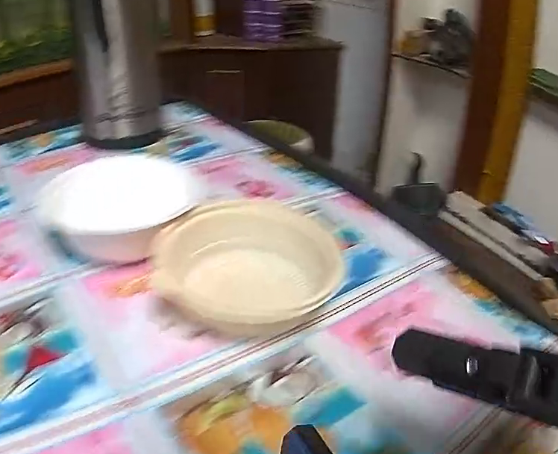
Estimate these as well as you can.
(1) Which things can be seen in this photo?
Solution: There are two bowls and a tall silver container on a table with a colourful cover, black gripper parts, and shelves and a wooden cabinet behind.
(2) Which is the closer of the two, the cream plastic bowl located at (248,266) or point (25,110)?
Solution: the cream plastic bowl located at (248,266)
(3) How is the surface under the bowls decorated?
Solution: It is covered in colourful printed pictures set in pink and blue panels, with pale striped lines between them.
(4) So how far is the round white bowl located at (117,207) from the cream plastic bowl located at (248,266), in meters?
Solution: 0.149 m
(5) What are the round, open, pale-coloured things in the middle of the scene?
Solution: Two bowls
